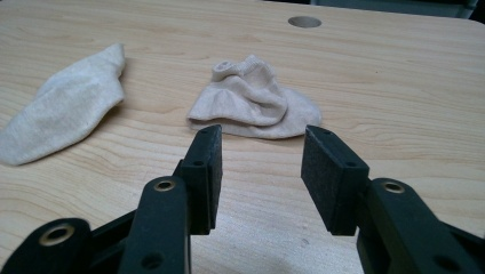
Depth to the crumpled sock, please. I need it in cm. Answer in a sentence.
The crumpled sock sits about 19.7 cm away.
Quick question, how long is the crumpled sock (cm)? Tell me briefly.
Roughly 9.5 cm.
